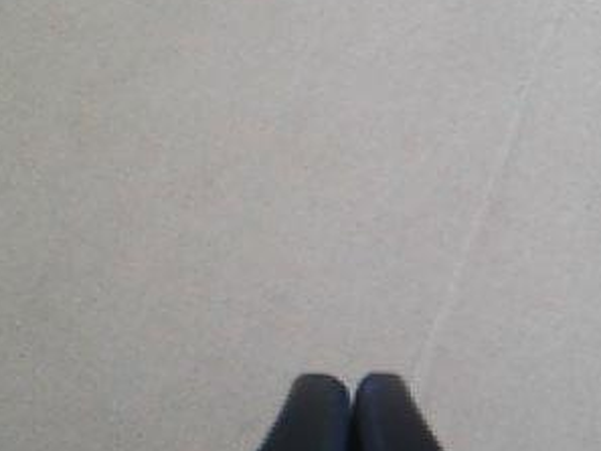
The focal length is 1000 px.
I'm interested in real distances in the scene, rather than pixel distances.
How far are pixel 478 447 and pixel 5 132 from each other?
0.16 meters

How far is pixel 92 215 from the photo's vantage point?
278mm

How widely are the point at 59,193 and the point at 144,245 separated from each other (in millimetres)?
28

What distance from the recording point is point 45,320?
0.27 m

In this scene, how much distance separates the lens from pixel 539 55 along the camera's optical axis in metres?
0.29

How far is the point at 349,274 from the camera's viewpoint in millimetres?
274

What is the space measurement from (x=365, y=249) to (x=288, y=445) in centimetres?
17.7

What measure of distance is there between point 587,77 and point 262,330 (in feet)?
0.40

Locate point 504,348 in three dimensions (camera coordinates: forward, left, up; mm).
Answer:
(268, -55, -33)

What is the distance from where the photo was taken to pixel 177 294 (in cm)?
27.2

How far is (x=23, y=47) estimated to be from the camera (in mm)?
291

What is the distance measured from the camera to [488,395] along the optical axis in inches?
10.44

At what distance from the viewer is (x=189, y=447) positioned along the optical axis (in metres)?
0.26

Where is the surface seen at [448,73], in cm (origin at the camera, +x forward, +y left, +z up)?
(29.0, -4.3, 4.5)

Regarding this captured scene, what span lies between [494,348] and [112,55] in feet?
0.45

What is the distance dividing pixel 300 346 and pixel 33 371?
7.0 cm

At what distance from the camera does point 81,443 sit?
0.858 feet

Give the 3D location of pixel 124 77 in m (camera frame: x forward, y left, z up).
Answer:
(0.289, 0.051, 0.043)
